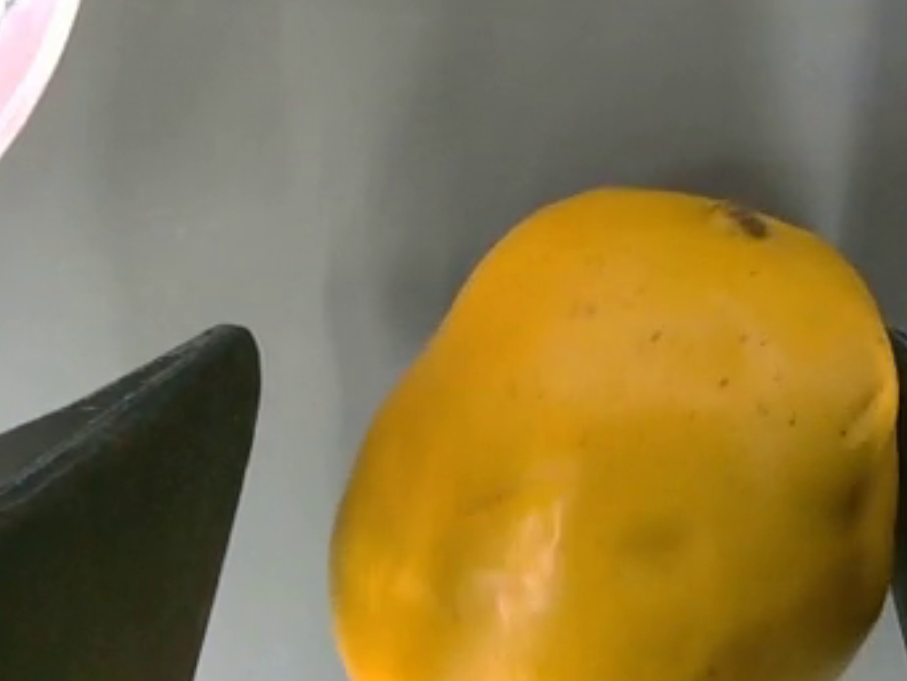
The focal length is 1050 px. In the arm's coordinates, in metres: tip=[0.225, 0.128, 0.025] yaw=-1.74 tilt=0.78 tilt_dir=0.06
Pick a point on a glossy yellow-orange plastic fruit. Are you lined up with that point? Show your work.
Glossy yellow-orange plastic fruit: pixel (621, 517)
Going straight down, the gripper lands at: (553, 347)
Error right in the picture ~ 0.017 m
Error up in the picture ~ -0.007 m
Picture right, in the arm's axes = (cos(yaw), sin(yaw)) = (cos(-1.74), sin(-1.74)) = (-0.168, -0.986)
Picture up, in the arm's axes = (-sin(yaw), cos(yaw)) = (0.986, -0.168)
Move = error right * picture right + error up * picture up = 0.017 * (-0.168, -0.986) + (-0.007) * (0.986, -0.168) = (-0.010, -0.016) m
New position = tip + move = (0.225, 0.128) + (-0.010, -0.016) = (0.215, 0.112) m
Length of the move = sqrt((-0.010)**2 + (-0.016)**2) = 0.019 m
Lined up (within 0.02 m)? 0.019 < 0.02, so yes
